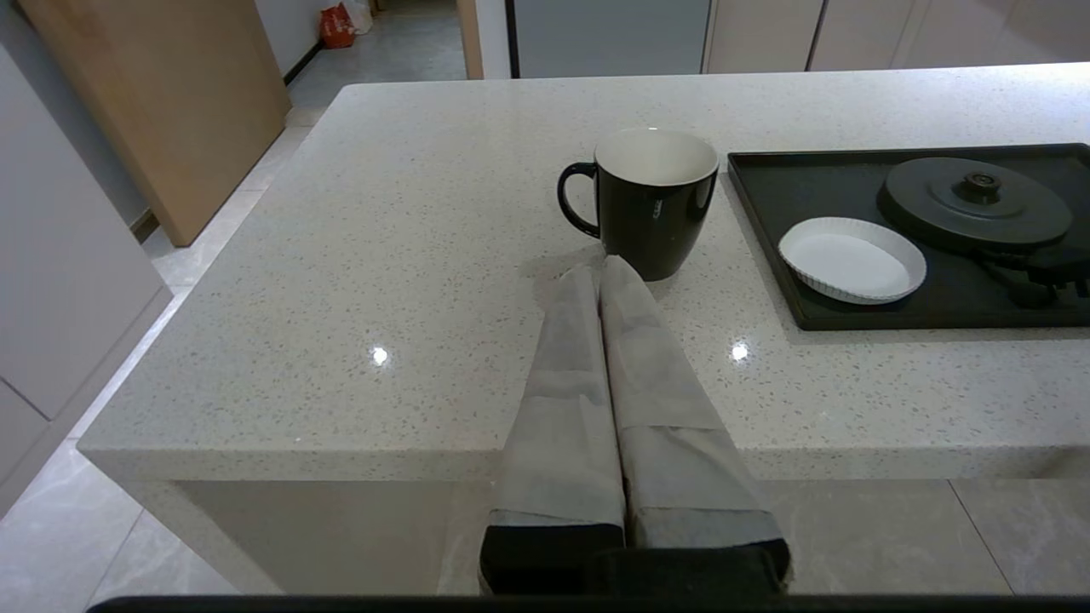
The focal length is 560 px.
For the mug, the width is 0.098 meters.
